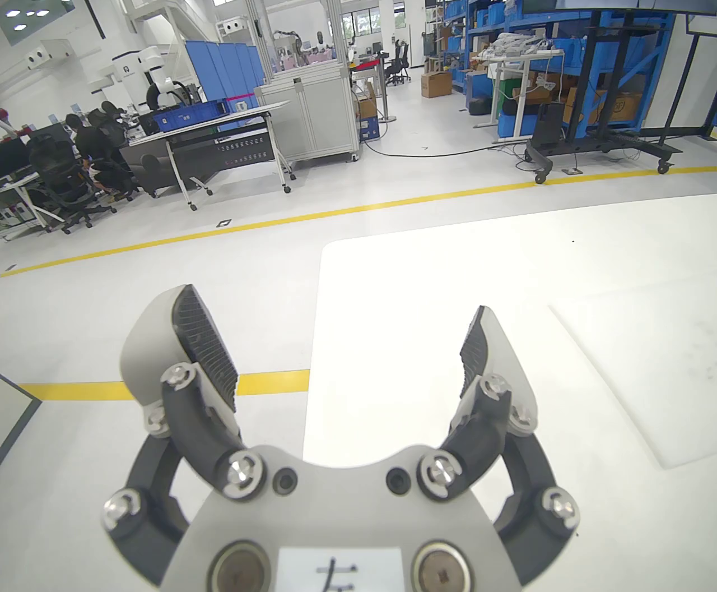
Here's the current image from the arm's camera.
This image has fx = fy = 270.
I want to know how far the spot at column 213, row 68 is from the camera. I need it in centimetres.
604.9 centimetres
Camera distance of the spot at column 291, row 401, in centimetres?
114.0 centimetres
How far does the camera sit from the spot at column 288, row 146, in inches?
120.0 inches
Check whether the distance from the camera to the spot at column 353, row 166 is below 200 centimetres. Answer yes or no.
no
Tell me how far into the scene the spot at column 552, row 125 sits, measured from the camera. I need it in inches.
76.0 inches
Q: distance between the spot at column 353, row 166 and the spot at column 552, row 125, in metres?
1.860 metres
